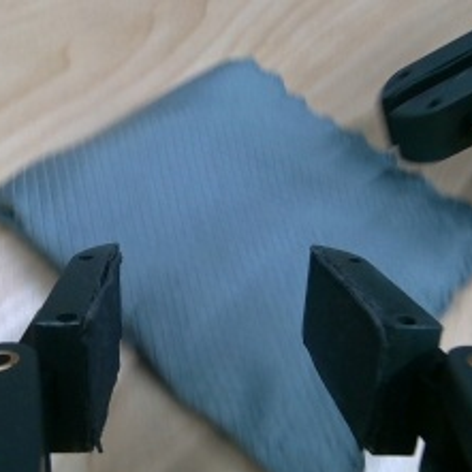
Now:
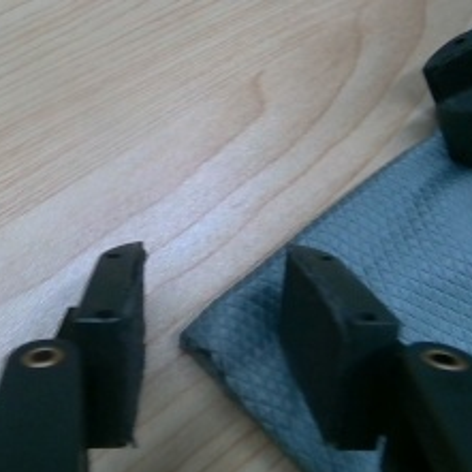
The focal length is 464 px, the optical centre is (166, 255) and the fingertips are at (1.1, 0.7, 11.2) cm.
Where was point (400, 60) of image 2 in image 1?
[182, 34]
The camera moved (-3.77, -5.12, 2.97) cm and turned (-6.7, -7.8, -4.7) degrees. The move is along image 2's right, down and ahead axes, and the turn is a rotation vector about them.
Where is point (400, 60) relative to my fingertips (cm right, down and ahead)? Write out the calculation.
Match in image 1: (182, 34)
Lens distortion: small
With the camera's turn undone = (182, 34) rotated by (6.7, 7.8, 4.7) degrees = (271, -37)
Disparity in x = 271 − 400 = -129 px
Pixels from centre = 271 − 166 = 105 px
Depth = (focal length × move right − pixels from centre × move ahead) / disparity = (464 × (-3.77) − 105 × 2.97) / (-129) = (-1749.28 − 311.85) / (-129) = -2061.13 / (-129) = 16.0 cm
Right of the camera = (x − centre x) × depth / focal length = (400 − 166) × 16.0 / 464 = 8.1 cm
Down from the camera = (y − centre y) × depth / focal length = (60 − 255) × 16.0 / 464 = -6.7 cm
From the fingertips = (right, down, depth) − fingertips = (8.1, -6.7, 16.0) − (1.1, 0.7, 11.2) = (7.0, -7.4, 4.8) cm
If I closed now, would that point be between the fingertips? no
